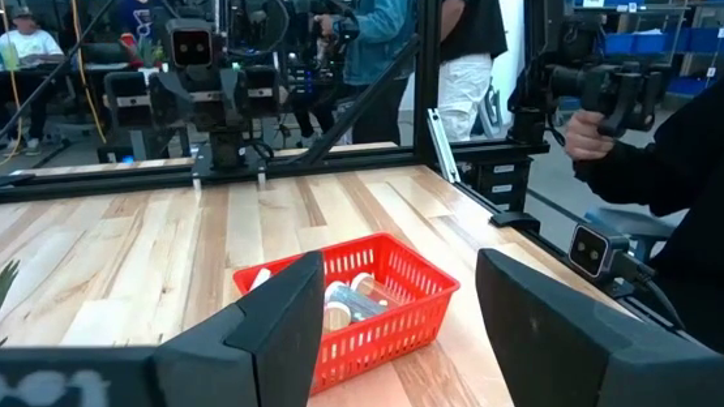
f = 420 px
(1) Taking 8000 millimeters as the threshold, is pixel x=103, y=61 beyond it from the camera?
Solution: No
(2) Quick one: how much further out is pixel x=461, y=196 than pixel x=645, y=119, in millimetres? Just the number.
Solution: 211
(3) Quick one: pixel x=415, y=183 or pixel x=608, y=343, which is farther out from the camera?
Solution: pixel x=415, y=183
